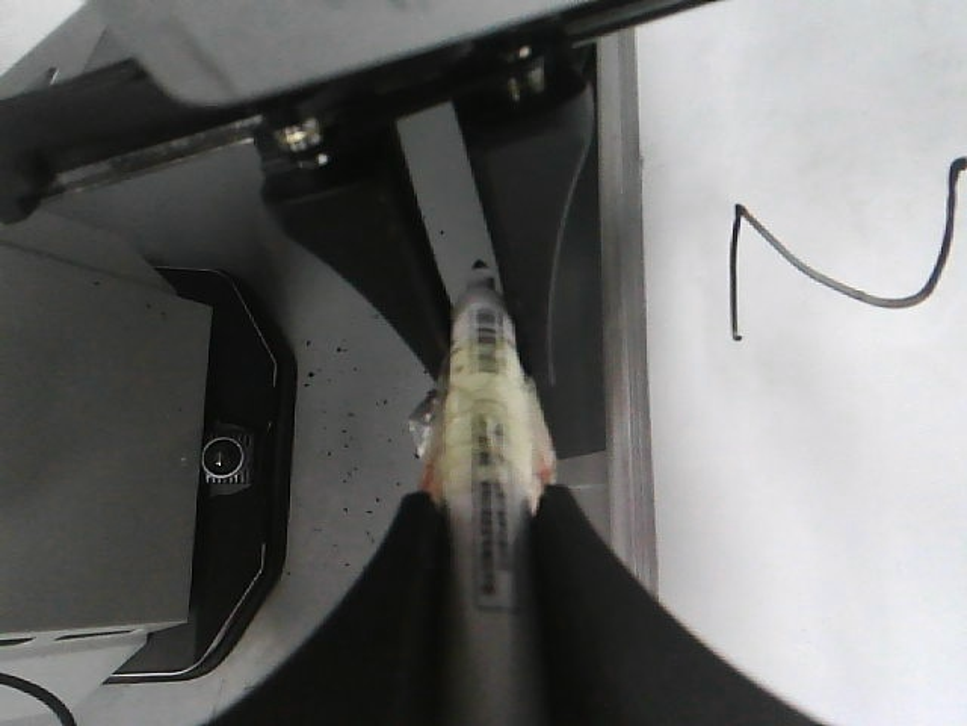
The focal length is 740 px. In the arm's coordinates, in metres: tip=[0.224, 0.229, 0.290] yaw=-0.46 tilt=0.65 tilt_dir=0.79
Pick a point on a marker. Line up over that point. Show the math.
Marker: pixel (487, 409)
Going straight down, the gripper lands at: (493, 548)
Error right in the image ≈ 0.001 m
Error up in the image ≈ 0.023 m
Image right, in the arm's axes = (cos(yaw), sin(yaw)) = (cos(-0.46), sin(-0.46)) = (0.896, -0.444)
Image up, in the arm's axes = (-sin(yaw), cos(yaw)) = (0.444, 0.896)
Move = error right × image right + error up × image up = 0.001 × (0.896, -0.444) + 0.023 × (0.444, 0.896) = (0.011, 0.020) m
Goal = tip + move = (0.224, 0.229) + (0.011, 0.020) = (0.235, 0.249) m
Distance to move = √(0.011² + 0.020²) = 0.023 m
Lined up before moving (within 0.02 m)? 0.023 ≥ 0.02, so no
